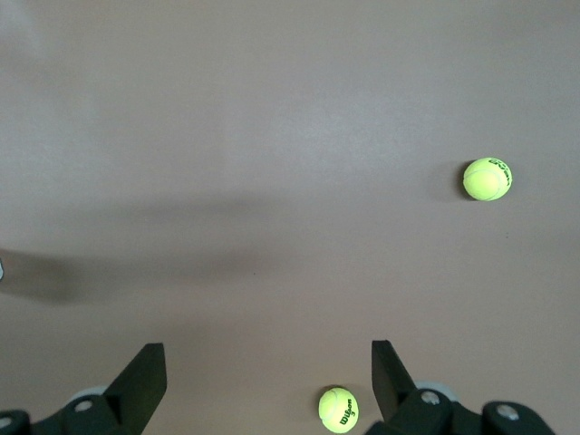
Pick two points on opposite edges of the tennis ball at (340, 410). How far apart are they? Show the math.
Actual span ≈ 6.5 cm
Endpoints: (319, 410), (358, 410)
Span in pixels = 358 − 319 = 39 px
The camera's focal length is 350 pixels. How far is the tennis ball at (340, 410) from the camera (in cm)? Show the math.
Distance from the camera = focal length × actual span / span in pixels = 350 × 6.5 / 39 = 58.3 cm
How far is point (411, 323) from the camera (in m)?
0.606
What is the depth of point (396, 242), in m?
0.582
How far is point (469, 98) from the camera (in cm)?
54.6
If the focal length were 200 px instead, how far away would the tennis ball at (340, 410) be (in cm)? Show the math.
Distance from the camera = focal length × actual span / span in pixels = 200 × 6.5 / 39 = 33.3 cm
